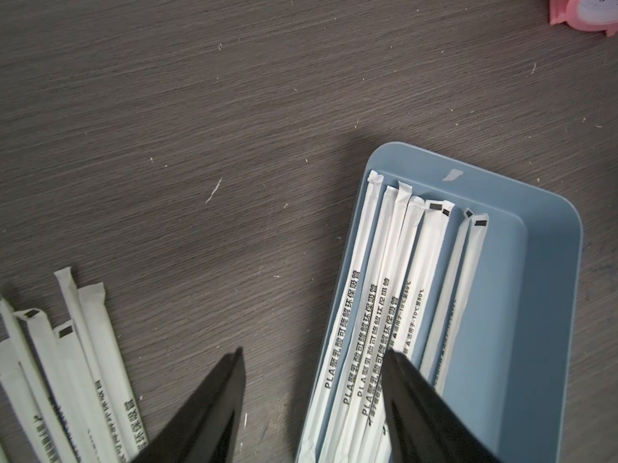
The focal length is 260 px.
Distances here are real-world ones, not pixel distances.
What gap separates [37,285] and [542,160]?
452 mm

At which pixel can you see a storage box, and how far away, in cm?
(532,320), 22.4 cm

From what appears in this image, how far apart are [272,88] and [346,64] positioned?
0.241 feet

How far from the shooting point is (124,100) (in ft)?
0.696

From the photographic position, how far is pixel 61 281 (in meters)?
0.194

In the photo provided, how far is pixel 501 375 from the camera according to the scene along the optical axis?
0.231 m

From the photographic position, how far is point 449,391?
22.3 cm

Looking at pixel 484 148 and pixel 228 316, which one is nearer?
pixel 228 316

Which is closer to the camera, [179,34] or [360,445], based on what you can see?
[360,445]

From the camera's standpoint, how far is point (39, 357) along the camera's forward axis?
19.0 centimetres

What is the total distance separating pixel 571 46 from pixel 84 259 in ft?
1.656

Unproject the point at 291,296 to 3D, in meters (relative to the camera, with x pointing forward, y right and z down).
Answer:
(0.215, -0.014, 0.050)

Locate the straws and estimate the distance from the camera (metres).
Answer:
[372,281], 0.215 metres

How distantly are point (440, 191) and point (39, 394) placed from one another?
0.347 meters

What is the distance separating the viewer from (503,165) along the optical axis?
0.252m

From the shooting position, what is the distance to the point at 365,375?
0.208 m

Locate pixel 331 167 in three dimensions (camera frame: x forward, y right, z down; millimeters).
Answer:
(230, 20, -54)

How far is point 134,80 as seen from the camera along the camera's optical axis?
0.704ft
